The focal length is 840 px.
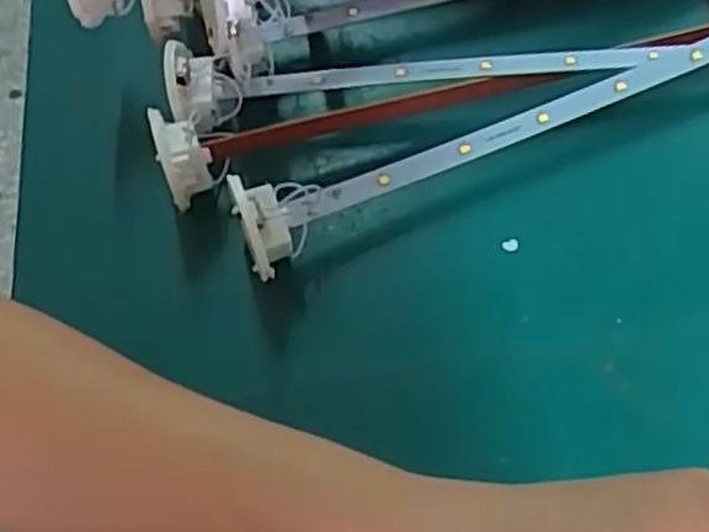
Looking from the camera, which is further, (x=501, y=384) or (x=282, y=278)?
(x=282, y=278)

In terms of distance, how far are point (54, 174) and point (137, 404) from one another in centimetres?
17.2

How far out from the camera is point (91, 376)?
25.1 cm

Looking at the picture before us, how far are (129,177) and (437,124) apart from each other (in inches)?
4.99

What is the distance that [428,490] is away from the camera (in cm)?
20.4

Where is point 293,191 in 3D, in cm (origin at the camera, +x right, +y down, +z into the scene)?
(-2.1, -2.6, 30.4)

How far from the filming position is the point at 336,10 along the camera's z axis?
35.6 centimetres

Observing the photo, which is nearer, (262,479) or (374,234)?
(262,479)

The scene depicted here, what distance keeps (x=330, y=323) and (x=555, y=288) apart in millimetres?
83

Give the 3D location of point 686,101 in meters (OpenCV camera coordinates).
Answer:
(0.134, -0.066, 0.338)

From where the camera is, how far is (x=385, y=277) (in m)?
0.319

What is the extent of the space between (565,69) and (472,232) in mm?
76

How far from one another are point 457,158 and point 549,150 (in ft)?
0.143

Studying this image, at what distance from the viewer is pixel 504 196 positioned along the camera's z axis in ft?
1.087

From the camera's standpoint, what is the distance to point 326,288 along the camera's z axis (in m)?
0.318

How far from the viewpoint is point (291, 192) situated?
30.5 cm

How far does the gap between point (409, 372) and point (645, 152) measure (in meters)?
0.133

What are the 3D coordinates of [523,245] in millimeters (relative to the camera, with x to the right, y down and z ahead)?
(64, -8, 317)

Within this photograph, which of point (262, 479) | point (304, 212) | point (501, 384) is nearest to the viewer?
point (262, 479)

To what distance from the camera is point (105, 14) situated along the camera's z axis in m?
0.346

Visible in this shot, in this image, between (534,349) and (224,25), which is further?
(224,25)

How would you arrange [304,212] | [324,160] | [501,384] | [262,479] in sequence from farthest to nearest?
1. [324,160]
2. [304,212]
3. [501,384]
4. [262,479]

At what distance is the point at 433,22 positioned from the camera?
38.0 cm
